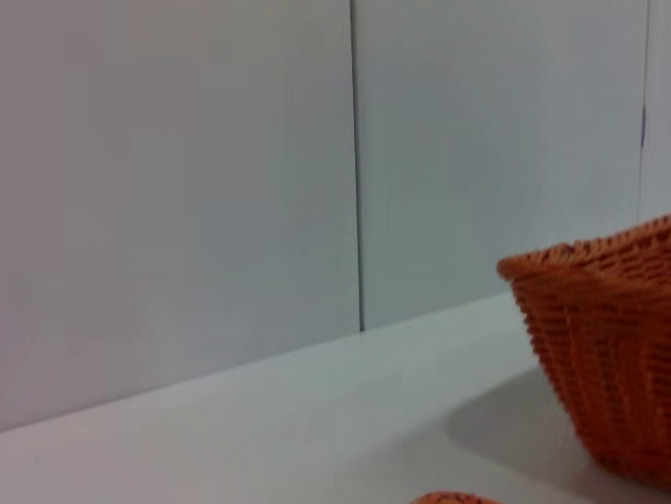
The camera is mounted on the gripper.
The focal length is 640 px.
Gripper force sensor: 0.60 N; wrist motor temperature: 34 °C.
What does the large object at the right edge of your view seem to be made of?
It seems to be made of woven wicker.
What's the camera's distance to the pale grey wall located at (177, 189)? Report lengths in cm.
44.8
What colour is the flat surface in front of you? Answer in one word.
White
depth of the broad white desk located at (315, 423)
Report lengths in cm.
41.0
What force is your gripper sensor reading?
0.60 N
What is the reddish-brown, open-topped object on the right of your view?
A basket.
